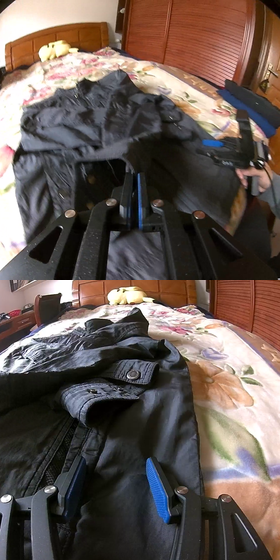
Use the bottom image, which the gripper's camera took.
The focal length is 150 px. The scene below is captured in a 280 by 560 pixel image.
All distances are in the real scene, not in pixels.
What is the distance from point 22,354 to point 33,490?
1.272 ft

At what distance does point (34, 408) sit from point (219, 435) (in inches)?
7.89

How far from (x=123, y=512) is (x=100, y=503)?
0.057ft

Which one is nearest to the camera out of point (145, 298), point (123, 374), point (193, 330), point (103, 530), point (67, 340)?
point (103, 530)

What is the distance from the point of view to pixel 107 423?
13.6 centimetres

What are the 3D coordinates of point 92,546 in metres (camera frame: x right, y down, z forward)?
(-0.026, 0.080, 0.071)

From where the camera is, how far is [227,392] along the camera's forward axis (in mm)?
202

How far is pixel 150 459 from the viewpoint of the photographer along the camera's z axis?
0.345 feet

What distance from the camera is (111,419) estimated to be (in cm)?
14.0

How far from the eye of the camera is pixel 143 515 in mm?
90

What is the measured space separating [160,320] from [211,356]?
1.683ft

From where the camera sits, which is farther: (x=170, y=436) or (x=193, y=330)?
(x=193, y=330)

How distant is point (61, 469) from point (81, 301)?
77.98 inches

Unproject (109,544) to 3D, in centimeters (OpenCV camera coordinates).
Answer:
(-1.6, 7.8, 7.4)

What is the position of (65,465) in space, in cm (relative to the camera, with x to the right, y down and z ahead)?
(-5.8, 3.6, 11.0)

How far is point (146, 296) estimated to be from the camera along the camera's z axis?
1.19m

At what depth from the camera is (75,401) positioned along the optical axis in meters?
0.13

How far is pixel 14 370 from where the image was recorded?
0.23m

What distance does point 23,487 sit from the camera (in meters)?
0.09

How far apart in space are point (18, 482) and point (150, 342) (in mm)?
249

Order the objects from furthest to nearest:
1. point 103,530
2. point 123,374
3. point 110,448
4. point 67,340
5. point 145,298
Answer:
1. point 145,298
2. point 67,340
3. point 123,374
4. point 110,448
5. point 103,530

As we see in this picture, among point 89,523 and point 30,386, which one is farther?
point 30,386

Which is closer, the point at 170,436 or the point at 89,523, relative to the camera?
the point at 89,523
